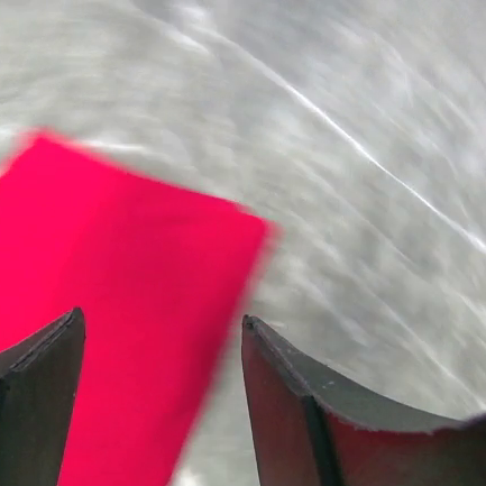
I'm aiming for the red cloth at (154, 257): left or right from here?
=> left
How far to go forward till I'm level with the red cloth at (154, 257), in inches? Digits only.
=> 5.2
